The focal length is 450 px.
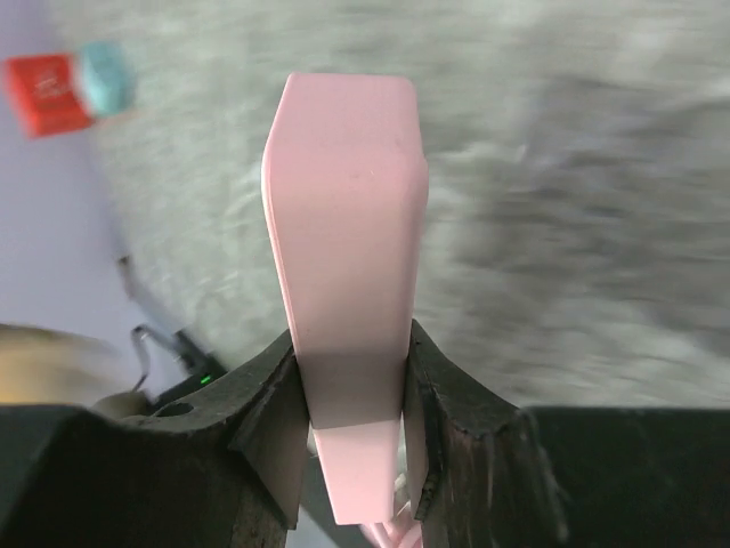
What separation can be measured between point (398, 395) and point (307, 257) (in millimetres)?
55

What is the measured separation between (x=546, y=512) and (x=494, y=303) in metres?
0.165

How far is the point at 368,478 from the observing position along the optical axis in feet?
0.513

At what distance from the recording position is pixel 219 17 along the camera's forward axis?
0.251 meters

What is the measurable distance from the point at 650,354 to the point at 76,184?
682 mm

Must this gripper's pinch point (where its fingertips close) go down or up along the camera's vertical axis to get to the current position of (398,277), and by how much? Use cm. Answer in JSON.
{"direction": "up", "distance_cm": 1.7}

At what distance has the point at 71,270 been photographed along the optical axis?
63.9cm

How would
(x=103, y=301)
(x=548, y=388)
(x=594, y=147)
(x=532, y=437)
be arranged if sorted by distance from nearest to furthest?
(x=532, y=437), (x=594, y=147), (x=548, y=388), (x=103, y=301)

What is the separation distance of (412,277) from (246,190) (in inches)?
9.42

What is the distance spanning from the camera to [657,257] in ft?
0.444

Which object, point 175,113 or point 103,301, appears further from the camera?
point 103,301

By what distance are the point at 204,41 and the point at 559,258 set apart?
0.246 metres

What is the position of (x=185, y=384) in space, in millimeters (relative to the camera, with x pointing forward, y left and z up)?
(499, 211, -126)

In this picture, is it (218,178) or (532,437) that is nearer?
(532,437)

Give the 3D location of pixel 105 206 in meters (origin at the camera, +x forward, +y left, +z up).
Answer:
(0.632, 0.381, 0.094)

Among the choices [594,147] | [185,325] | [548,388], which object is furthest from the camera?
[185,325]

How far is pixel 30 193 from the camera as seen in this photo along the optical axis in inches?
22.31

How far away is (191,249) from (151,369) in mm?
471

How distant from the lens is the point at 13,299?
23.76 inches

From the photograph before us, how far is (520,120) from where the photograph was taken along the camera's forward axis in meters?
0.150

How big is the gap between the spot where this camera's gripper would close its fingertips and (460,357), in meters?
0.086

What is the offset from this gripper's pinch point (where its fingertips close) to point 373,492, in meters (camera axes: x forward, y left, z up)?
(0.016, -0.005, -0.063)

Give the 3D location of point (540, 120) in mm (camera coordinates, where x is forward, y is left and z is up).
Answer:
(145, -54, 49)

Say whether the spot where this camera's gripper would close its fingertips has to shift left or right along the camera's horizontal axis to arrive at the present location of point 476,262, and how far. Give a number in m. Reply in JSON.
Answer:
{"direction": "right", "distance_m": 0.048}

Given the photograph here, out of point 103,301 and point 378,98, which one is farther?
point 103,301

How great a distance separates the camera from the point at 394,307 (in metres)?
0.100

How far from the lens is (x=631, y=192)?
0.134 metres
